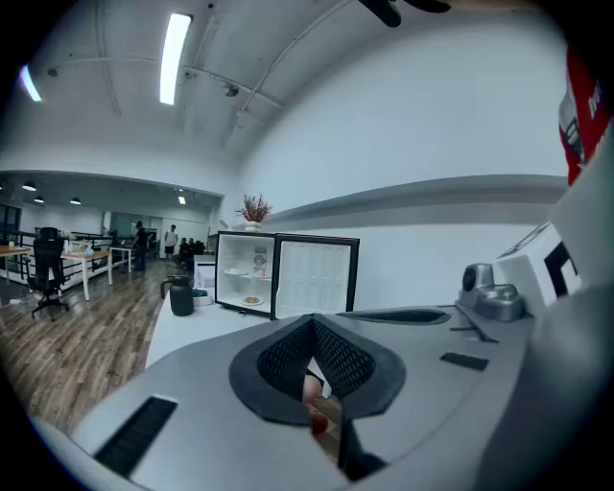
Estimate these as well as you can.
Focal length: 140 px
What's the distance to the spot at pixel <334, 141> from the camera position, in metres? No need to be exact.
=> 0.89 m.
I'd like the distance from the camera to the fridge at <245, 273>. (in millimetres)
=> 849 mm.
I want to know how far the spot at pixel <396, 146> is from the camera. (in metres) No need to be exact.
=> 0.58 m.
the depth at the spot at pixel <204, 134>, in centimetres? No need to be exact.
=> 222 cm.
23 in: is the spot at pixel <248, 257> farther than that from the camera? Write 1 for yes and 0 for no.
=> 1
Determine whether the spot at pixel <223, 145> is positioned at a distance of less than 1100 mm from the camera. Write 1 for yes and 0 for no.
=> 0
